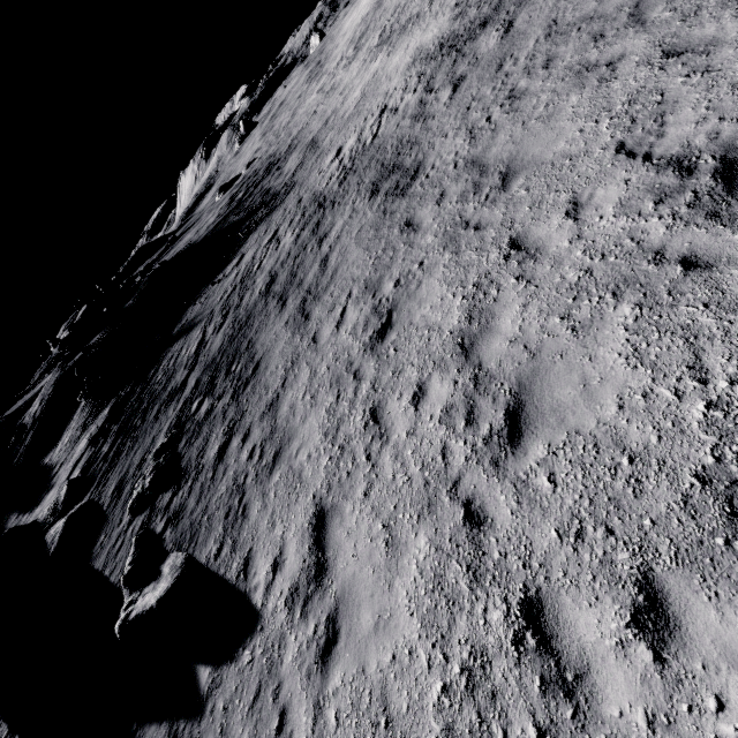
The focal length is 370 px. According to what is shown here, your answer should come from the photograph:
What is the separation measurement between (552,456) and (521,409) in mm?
782

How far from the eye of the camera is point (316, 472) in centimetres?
753

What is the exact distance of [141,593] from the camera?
8.87 metres

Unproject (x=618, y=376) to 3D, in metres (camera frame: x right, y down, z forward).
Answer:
(3.00, 0.09, 4.44)

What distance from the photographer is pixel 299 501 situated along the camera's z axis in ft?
24.5

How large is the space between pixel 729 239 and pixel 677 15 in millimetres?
5743

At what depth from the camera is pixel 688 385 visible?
3912 millimetres

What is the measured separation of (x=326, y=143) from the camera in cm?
2278

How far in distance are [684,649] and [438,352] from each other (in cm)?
478

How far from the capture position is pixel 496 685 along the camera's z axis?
3.78 meters

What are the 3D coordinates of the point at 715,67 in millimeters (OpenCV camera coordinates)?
(5319, -4629, 5664)

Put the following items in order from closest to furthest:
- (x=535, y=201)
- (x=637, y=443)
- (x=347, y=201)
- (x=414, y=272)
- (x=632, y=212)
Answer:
1. (x=637, y=443)
2. (x=632, y=212)
3. (x=535, y=201)
4. (x=414, y=272)
5. (x=347, y=201)

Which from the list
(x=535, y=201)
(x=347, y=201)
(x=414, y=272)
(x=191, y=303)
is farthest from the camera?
(x=191, y=303)

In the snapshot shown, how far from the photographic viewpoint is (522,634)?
12.6 ft

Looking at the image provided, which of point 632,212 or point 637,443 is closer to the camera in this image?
point 637,443

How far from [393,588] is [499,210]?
7.22 m

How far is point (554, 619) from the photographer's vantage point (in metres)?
3.72

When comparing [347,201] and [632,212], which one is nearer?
[632,212]

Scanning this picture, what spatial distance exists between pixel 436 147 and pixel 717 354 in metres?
10.2

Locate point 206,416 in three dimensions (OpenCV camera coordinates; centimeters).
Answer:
(-556, 164, 1266)

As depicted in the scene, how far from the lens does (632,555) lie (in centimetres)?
355

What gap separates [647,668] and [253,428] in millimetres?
9106

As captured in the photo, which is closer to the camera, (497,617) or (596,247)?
(497,617)
